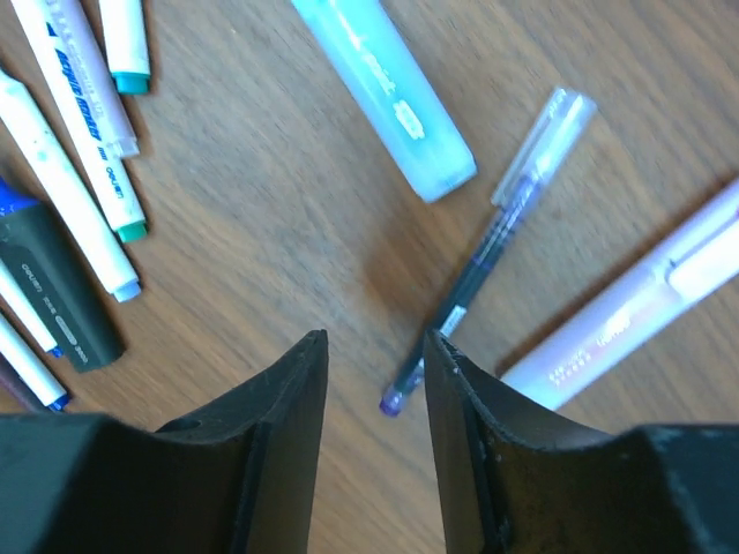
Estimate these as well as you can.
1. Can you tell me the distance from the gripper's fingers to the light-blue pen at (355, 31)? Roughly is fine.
Distance is 4 in.
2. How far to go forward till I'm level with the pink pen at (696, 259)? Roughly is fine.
Around 1 in to go.
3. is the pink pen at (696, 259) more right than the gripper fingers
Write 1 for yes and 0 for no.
1
